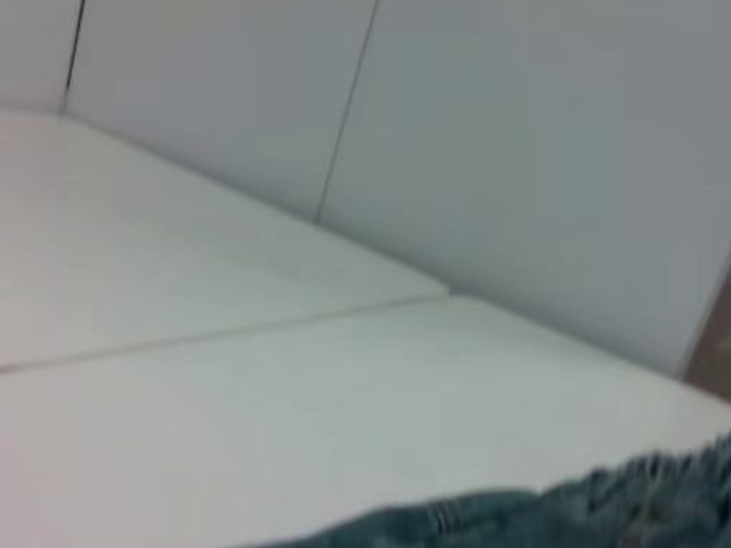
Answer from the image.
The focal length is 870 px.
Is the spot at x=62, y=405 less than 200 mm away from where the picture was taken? No.
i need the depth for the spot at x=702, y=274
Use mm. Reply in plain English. The spot at x=702, y=274 sits 730 mm from the camera.
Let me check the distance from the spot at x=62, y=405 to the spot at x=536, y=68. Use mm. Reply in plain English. Going straight from the spot at x=62, y=405 to the spot at x=536, y=68 covers 558 mm.
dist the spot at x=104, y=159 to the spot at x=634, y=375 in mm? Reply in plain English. Measured point to point, the spot at x=104, y=159 and the spot at x=634, y=375 are 572 mm apart.
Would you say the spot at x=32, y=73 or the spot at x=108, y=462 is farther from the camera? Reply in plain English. Of the spot at x=32, y=73 and the spot at x=108, y=462, the one farther from the camera is the spot at x=32, y=73.
